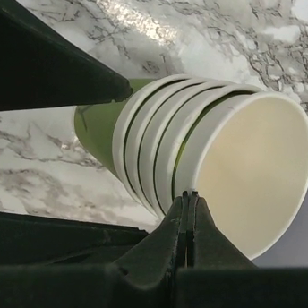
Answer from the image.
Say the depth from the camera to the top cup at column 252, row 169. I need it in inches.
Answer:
8in
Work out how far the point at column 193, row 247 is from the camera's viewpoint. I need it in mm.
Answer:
88mm
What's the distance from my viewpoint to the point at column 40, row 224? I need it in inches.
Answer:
4in
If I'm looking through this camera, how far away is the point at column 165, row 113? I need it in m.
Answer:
0.17m
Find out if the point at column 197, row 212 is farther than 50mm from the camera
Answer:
yes
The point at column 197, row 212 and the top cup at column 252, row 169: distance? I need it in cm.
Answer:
9cm
